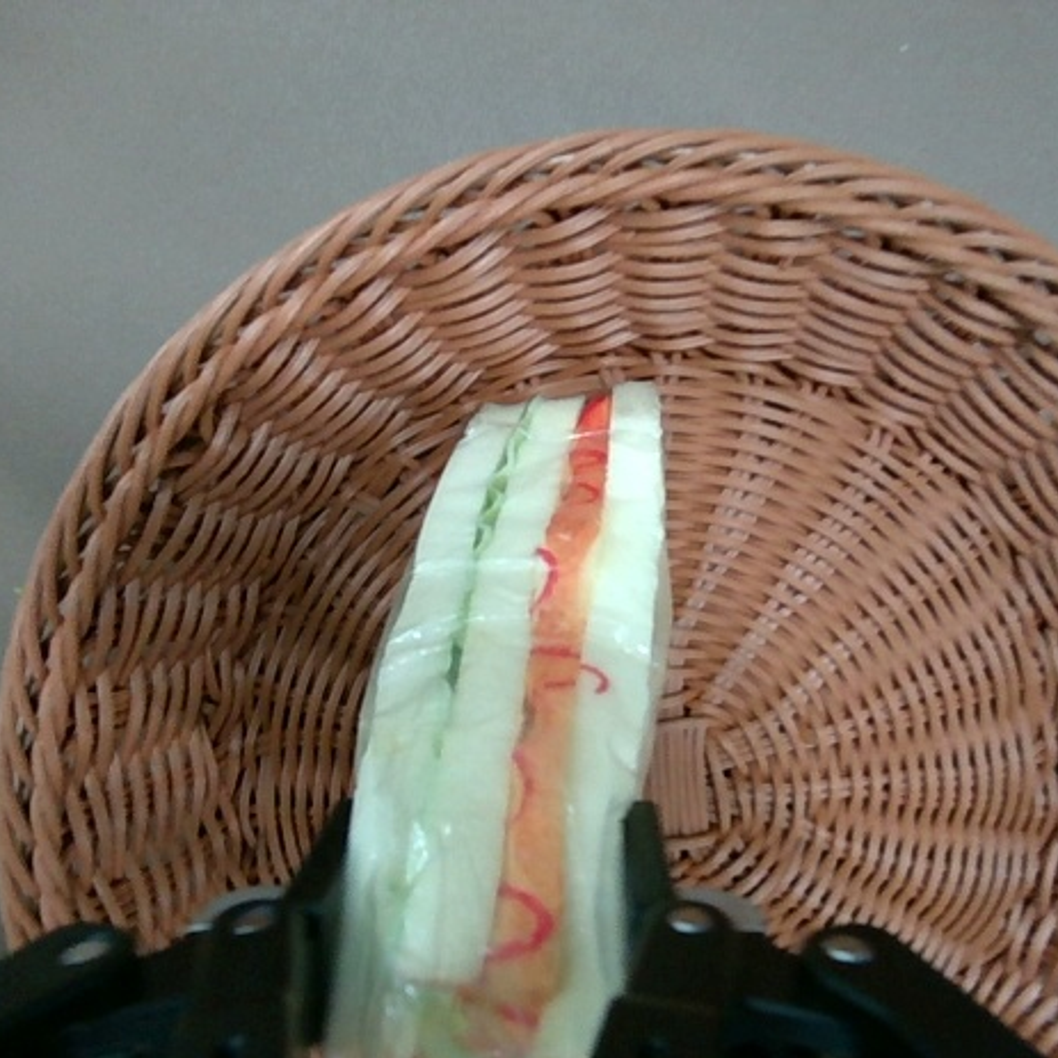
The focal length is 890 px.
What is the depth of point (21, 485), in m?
0.23
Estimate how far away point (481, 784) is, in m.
0.15
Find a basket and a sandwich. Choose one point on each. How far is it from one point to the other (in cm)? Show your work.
Basket: pixel (926, 574), depth ≈ 22.7 cm
Sandwich: pixel (519, 711), depth ≈ 15.5 cm
Difference in the image plane ≈ 10.3 cm
Depth difference = 22.7 − 15.5 = 7.2 cm
Total distance = √(difference in the image plane² + depth difference²) = √(10.3² + 7.2²) = 12.6 cm
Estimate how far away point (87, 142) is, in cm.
22.4
